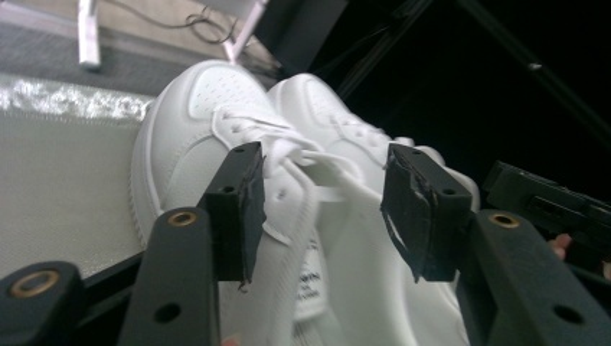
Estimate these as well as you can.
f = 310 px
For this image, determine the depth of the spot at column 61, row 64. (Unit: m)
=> About 1.204 metres.
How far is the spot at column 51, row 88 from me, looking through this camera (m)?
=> About 0.200 metres.
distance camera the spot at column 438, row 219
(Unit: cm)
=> About 7.8 centimetres.
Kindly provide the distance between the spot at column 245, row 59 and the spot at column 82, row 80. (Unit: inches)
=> About 37.5 inches.
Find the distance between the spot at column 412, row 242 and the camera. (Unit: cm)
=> About 9.0 centimetres.
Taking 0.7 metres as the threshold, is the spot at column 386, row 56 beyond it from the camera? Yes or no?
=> Yes.
